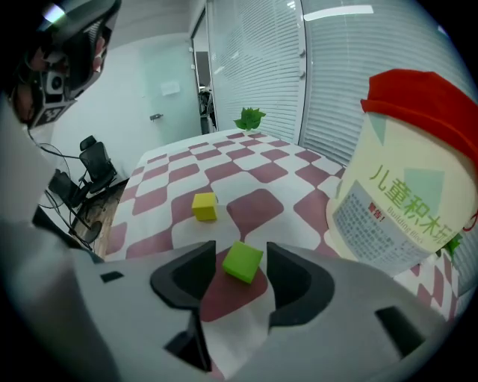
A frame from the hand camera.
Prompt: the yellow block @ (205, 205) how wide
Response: Probably around 3.4 cm.

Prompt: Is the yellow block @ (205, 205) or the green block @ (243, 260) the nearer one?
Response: The green block is closest.

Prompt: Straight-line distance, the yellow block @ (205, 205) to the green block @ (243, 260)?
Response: Roughly 8.7 cm in a straight line.

